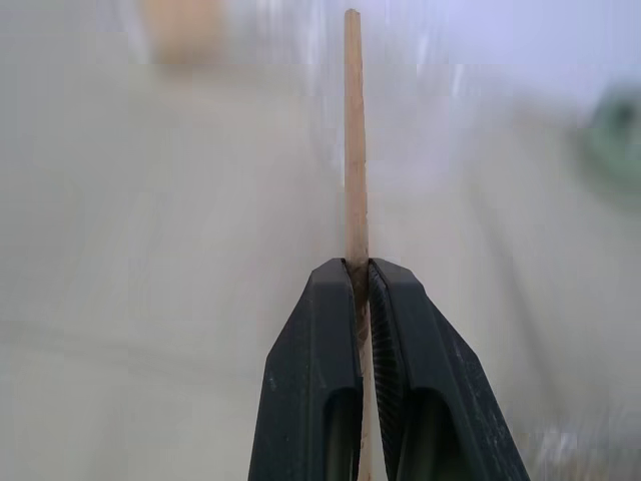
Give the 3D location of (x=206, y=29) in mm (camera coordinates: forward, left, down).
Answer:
(314, 91, -170)

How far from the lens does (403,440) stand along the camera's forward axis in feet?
0.207

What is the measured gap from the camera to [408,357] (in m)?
0.062

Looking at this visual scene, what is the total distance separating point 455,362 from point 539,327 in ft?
0.836

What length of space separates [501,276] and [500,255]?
0.021 m

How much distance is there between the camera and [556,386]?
249 millimetres

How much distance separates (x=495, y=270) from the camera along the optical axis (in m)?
0.301

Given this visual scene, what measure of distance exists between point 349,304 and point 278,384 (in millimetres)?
19

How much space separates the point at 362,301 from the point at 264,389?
4.0 cm

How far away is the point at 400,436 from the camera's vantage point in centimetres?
6.3

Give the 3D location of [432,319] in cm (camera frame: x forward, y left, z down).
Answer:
(6.9, -1.9, 1.3)

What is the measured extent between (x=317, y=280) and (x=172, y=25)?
30.7 cm

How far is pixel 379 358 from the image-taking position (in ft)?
0.240

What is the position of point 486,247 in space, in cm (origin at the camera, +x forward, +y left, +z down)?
(31.3, -13.1, 0.4)

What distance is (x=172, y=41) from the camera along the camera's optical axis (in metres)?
0.308

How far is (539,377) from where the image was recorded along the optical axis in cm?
25.1

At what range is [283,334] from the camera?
0.068 metres
